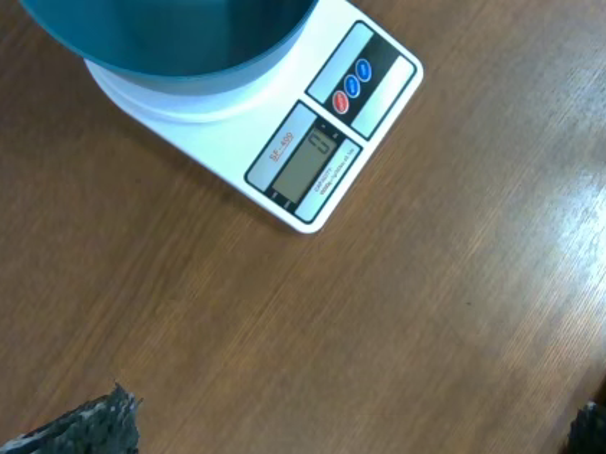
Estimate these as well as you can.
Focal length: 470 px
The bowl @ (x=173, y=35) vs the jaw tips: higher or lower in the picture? The bowl @ (x=173, y=35) is higher in the picture.
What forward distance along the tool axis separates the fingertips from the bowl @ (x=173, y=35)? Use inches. 10.1 in more.
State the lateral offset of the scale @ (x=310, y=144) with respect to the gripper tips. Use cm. Probably 3.5 cm to the left.
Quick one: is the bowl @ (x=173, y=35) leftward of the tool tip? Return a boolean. True
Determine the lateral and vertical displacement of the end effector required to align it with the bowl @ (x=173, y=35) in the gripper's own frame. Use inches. You'd move 4.7 in to the left and 2.8 in up.
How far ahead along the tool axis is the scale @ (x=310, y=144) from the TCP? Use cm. I'd say 25.4 cm.
